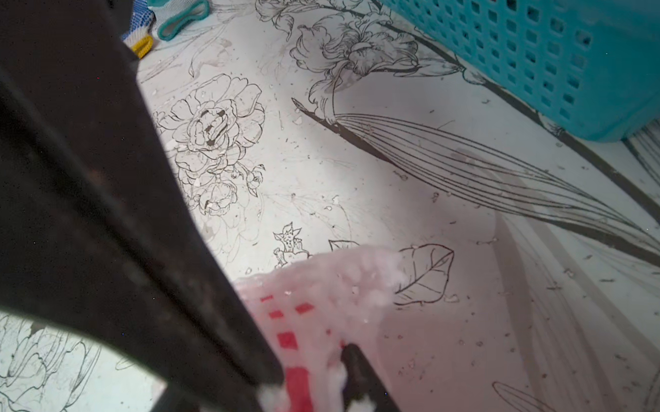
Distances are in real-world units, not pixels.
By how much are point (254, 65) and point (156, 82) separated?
0.115 meters

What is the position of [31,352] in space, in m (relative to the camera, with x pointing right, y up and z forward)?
(-0.221, -0.102, 0.224)

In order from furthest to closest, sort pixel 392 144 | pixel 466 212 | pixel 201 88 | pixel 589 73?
pixel 201 88 > pixel 392 144 > pixel 466 212 > pixel 589 73

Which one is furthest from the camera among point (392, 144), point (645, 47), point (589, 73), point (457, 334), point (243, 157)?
point (243, 157)

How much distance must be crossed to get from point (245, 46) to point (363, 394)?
0.305m

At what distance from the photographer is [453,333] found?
17.8 cm

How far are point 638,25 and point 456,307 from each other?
12.3cm

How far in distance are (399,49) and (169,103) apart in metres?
0.212

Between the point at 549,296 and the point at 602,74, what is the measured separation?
9.1cm

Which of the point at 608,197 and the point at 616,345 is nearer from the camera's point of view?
the point at 616,345

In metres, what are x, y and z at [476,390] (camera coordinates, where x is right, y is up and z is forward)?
(0.061, -0.074, 0.168)

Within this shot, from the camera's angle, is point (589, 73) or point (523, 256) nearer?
point (589, 73)

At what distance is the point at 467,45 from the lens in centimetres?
21.4

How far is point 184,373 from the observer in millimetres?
52

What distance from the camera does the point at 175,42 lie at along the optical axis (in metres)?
0.340

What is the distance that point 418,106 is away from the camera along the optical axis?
23.4cm

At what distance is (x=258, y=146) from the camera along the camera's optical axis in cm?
25.3

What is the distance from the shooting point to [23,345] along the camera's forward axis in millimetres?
228

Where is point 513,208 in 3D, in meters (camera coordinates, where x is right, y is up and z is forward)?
(0.093, 0.000, 0.196)

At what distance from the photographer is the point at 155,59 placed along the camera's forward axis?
13.25 inches

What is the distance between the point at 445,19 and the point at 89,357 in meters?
0.306

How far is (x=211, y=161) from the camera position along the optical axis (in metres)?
0.258

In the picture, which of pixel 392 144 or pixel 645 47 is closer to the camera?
pixel 645 47
